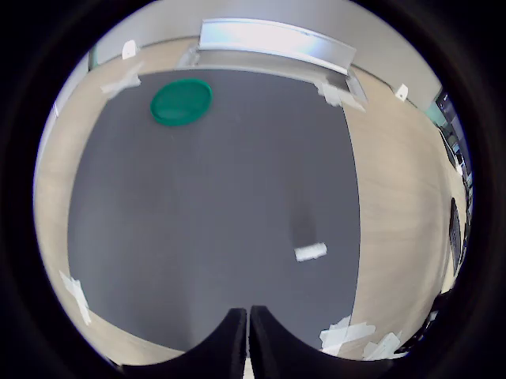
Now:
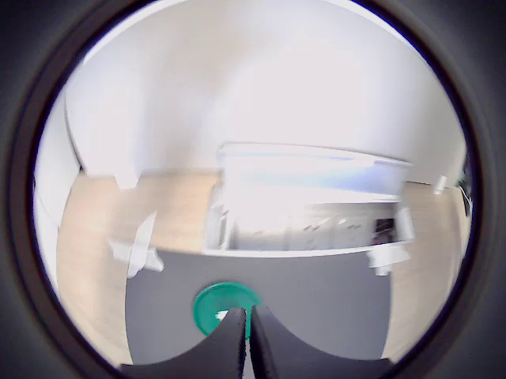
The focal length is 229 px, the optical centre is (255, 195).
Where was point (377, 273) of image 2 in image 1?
[327, 101]
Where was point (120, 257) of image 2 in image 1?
[107, 91]
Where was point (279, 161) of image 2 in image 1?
[244, 24]
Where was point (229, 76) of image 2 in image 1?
out of view
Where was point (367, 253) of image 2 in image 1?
[315, 84]
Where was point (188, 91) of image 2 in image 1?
out of view
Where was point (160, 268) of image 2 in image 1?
[138, 84]
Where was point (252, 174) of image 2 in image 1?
[224, 30]
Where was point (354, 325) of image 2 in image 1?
[305, 134]
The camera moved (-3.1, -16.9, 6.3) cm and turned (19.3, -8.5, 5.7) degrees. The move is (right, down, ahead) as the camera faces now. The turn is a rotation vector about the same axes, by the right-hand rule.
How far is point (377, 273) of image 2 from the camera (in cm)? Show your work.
Match in image 1: (327, 101)
Lens distortion: too large to triangulate
Estimated depth ≈ 25.4 cm
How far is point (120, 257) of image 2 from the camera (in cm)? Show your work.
Match in image 1: (107, 91)
Lens distortion: too large to triangulate
Estimated depth ≈ 27.6 cm
